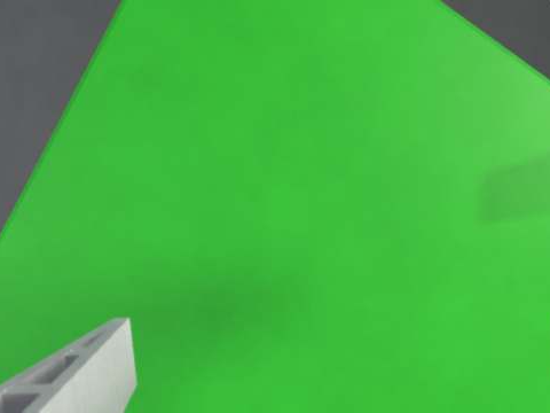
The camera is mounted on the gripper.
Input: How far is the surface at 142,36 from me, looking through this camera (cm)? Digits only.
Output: 15.7
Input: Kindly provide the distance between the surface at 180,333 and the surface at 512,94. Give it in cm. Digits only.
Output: 14.6
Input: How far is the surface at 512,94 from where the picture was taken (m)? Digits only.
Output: 0.159
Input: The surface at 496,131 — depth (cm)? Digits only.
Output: 16.2
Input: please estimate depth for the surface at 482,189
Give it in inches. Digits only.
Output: 6.6
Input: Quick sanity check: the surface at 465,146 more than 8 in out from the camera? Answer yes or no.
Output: No
